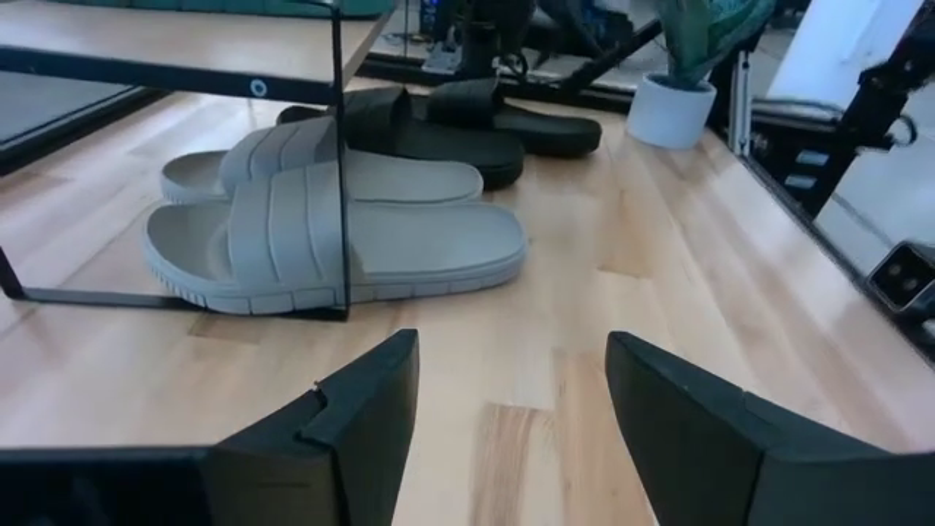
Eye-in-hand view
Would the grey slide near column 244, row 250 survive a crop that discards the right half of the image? yes
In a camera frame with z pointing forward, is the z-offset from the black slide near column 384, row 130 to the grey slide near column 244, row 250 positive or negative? negative
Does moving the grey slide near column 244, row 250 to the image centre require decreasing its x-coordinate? no
